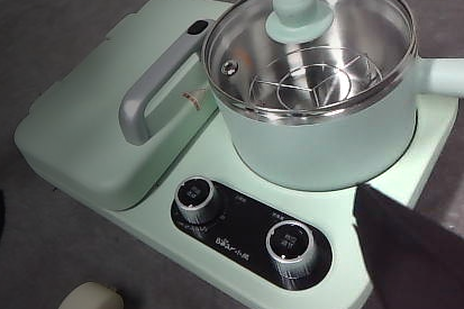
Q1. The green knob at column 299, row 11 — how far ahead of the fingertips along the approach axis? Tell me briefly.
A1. 9.1 in or so.

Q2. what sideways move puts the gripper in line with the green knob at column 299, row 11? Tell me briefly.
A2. Looks like 3.2 in right.

